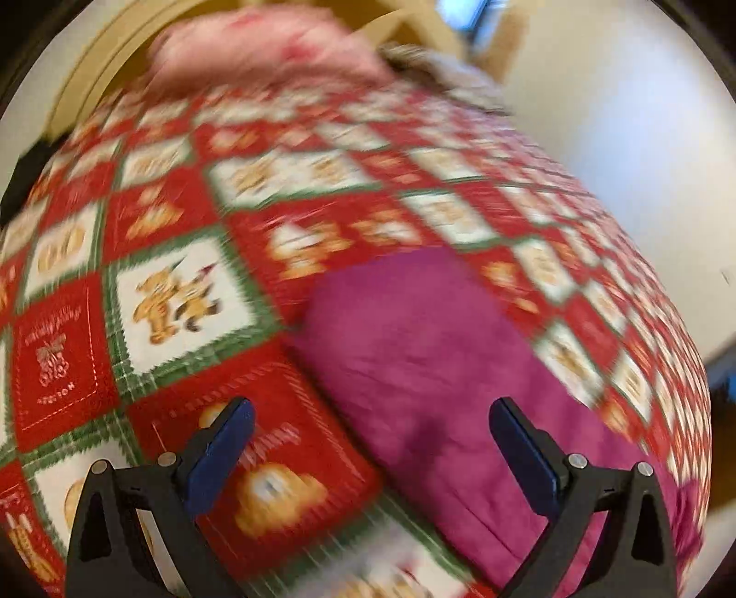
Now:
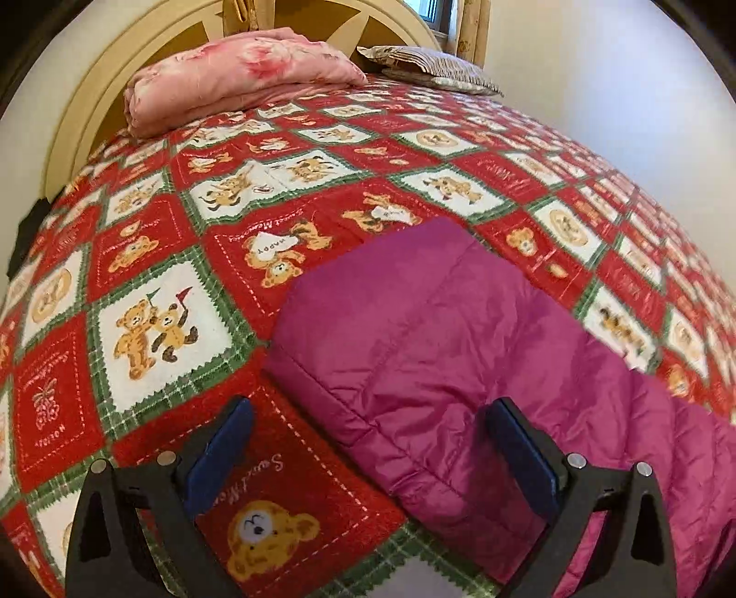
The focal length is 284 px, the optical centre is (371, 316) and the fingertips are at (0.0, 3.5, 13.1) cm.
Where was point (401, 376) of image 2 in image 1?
[401, 376]
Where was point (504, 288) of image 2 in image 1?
[481, 318]
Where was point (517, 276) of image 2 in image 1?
[494, 306]
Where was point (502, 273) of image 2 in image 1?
[481, 305]
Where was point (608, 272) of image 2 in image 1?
[573, 313]
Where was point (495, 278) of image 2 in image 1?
[475, 308]
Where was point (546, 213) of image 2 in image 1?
[527, 250]
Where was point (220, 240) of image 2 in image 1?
[244, 225]
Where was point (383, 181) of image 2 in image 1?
[392, 197]
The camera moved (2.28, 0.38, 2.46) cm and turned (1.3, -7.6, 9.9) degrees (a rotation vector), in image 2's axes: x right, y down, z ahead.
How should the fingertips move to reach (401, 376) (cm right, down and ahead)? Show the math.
Match in image 1: (401, 376)
Lens distortion: small
Without the rotation = (401, 376) rotated by (-1.3, 7.6, -9.9) degrees = (451, 375)
Shift in x = 451 - 401 = 50 px
Pixels from centre = 451 - 371 = 80 px
Depth = (focal length * move right - pixels from centre * move ahead) / shift = (284 * 2.28 - 80 * 2.46) / 50 = (647.52 - 196.8) / 50 = 450.72 / 50 = 9.0 cm
Right of the camera = (x - centre x) * depth / focal length = (401 - 371) * 9.0 / 284 = 1.0 cm
Down from the camera = (y - centre y) * depth / focal length = (376 - 316) * 9.0 / 284 = 1.9 cm
From the fingertips = (right, down, depth) - fingertips = (1.0, 1.9, 9.0) - (0.0, 3.5, 13.1) = (1.0, -1.6, -4.1) cm
Is that point where the fingertips would close? no
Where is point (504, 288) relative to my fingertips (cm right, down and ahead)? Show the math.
Match in image 1: (481, 318)
Lens distortion: too large to triangulate
Depth: about 13.6 cm
Right of the camera: about 7.0 cm
Down from the camera: about -1.5 cm
From the fingertips = (right, down, depth) - fingertips = (7.0, -1.5, 13.6) - (0.0, 3.5, 13.1) = (7.0, -5.0, 0.5) cm
Is that point where the fingertips would close? no
